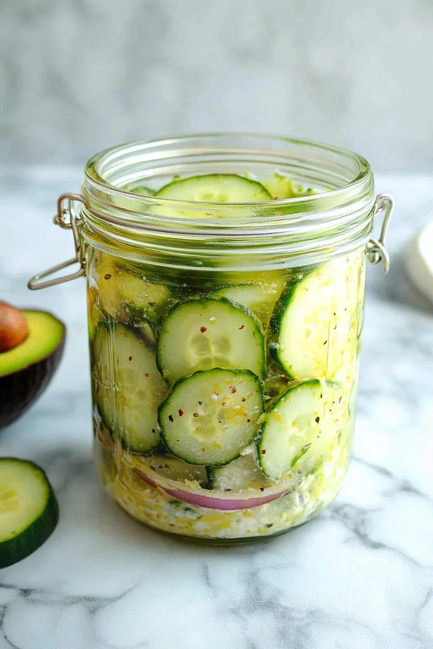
[request] For a two-finger grasp, how wide is the glass jar seen at 224,329?
A: 12 cm B: 4 cm C: 6 cm D: 9 cm
[reply] A: 12 cm
[request] Tell me how far into the scene the glass jar seen at 224,329 sits, measured from the camera.
A: 60 cm B: 38 cm C: 95 cm D: 24 cm
[reply] B: 38 cm
[request] Pick the larger object: the glass jar neck or the cucumber slice seen at 128,386.
A: the cucumber slice B: the glass jar neck
[reply] B: the glass jar neck
[request] What is the depth value of the cucumber slice seen at 128,386?
A: 40 cm B: 27 cm
[reply] A: 40 cm
